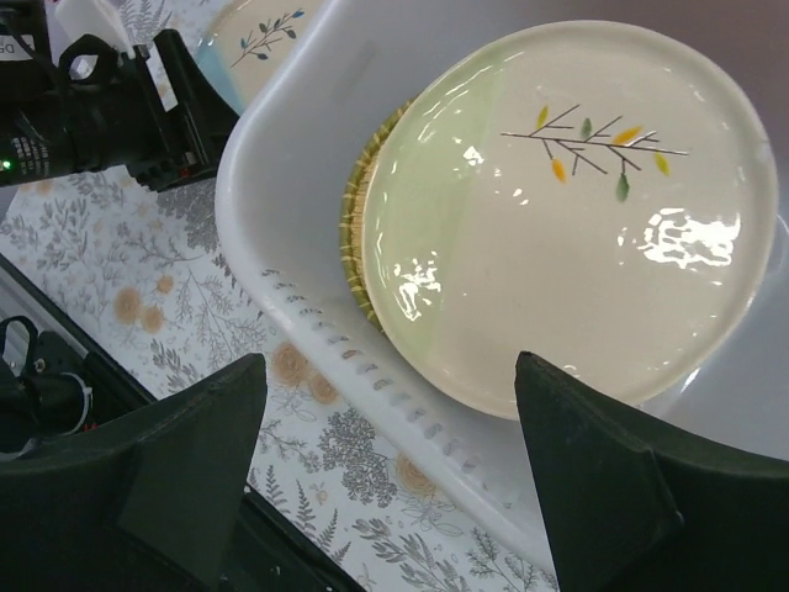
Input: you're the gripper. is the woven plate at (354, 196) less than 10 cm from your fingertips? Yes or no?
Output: No.
